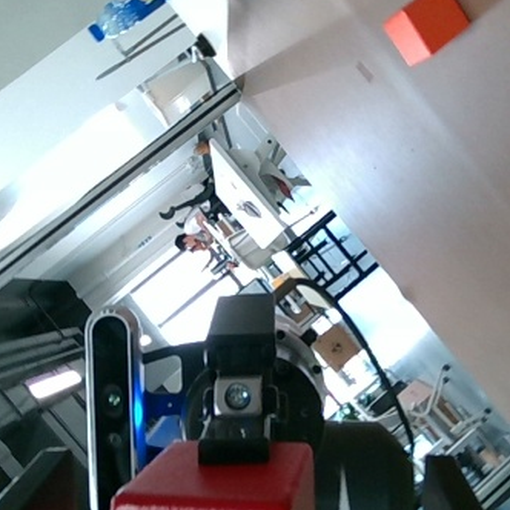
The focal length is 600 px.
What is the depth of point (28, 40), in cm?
238.9
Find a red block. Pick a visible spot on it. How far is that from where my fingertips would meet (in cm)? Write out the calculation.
Where the fingertips would meet: at (255, 467), depth ≈ 16.4 cm
Red block: at (424, 25), depth ≈ 51.4 cm
Forward = object depth − fingertip depth = 51.4 − 16.4 = 35.0 cm
Right of the fingertips ≈ 12.4 cm
Down from the fingertips ≈ -25.6 cm
Straight-line distance = √(forward² + right² + down²) = √(35.0² + 12.4² + (-25.6)²) = 45.1 cm
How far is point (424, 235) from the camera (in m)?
1.004
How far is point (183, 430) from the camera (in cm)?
29.3
